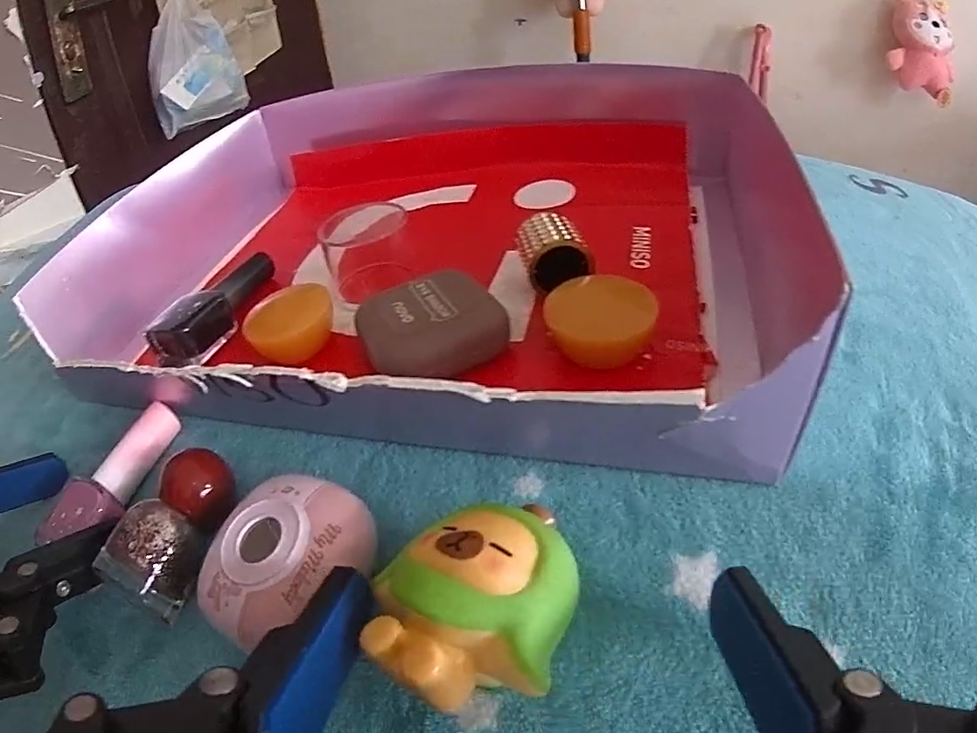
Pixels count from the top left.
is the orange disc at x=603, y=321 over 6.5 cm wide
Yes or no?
no

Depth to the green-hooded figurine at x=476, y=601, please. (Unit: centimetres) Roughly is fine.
About 10 cm.

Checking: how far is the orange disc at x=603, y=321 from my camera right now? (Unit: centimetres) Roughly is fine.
It's roughly 16 cm from the lens.

